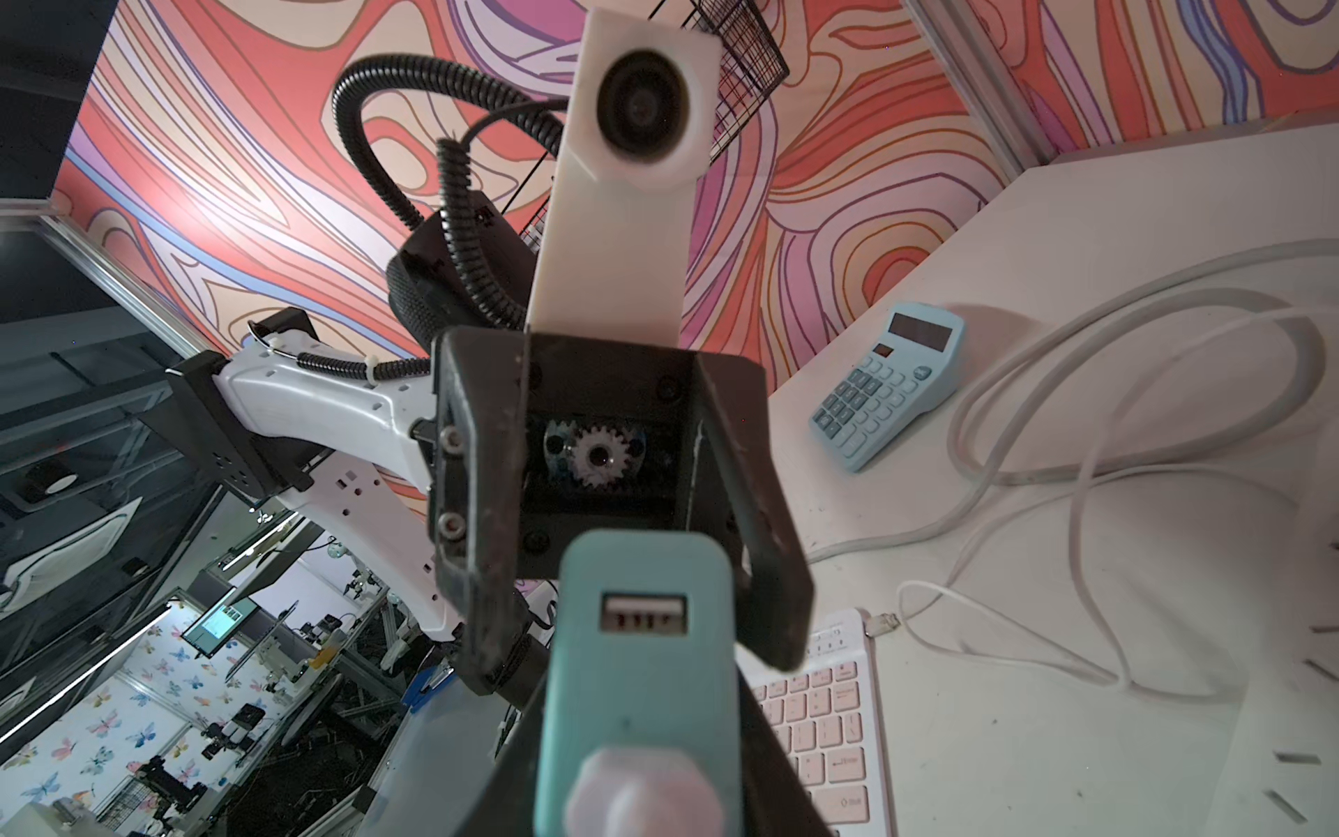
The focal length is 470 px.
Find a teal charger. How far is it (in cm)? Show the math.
Pixel: (644, 681)
Opposite edges: (547, 683), (737, 683)
Apparent size = 737 - 547 = 190 px
Actual size ≈ 2.8 cm
Depth = focal length × actual size / apparent size = 470 × 2.8 / 190 = 6.9 cm
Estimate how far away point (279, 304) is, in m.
0.709
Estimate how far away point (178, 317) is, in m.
0.735
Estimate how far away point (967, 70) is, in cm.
54.8
